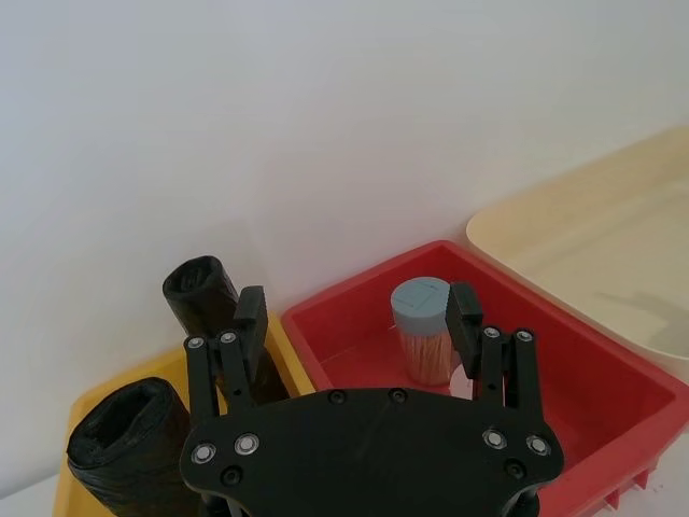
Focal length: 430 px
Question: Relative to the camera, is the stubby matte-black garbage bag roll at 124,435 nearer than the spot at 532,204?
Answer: Yes.

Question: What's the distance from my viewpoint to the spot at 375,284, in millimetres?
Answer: 407 mm.

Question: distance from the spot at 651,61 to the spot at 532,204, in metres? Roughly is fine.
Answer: 0.21 m.

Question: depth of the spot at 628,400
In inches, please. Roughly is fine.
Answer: 11 in.

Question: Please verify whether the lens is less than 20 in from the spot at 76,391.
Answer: Yes.

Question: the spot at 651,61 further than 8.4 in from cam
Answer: Yes.

